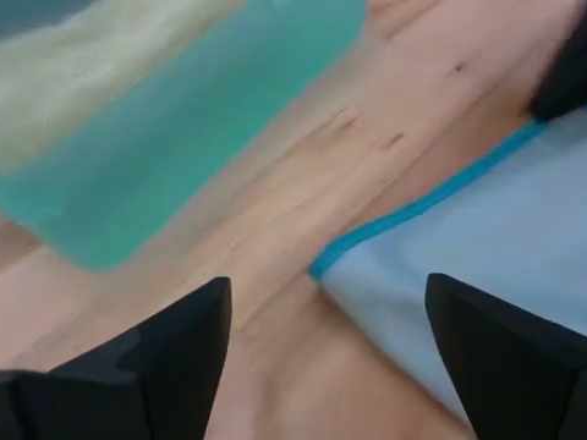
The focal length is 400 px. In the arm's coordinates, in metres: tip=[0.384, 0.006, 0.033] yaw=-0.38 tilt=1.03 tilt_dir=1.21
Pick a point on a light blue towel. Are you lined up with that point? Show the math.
Light blue towel: at (546, 226)
Going straight down, the gripper lands at: (322, 349)
Gap right in the picture ≈ 0.095 m
Gap up in the picture ≈ 0.048 m
Picture right, in the arm's axes = (cos(yaw), sin(yaw)) = (cos(-0.38), sin(-0.38)) = (0.929, -0.371)
Picture up, in the arm's axes = (-sin(yaw), cos(yaw)) = (0.371, 0.929)
Move = gap right × picture right + gap up × picture up = 0.095 × (0.929, -0.371) + 0.048 × (0.371, 0.929) = (0.106, 0.009) m
New position = tip + move = (0.384, 0.006) + (0.106, 0.009) = (0.490, 0.015) m
Distance to move = √(0.106² + 0.009²) = 0.106 m
Lined up (within 0.02 m)? 0.106 ≥ 0.02, so no
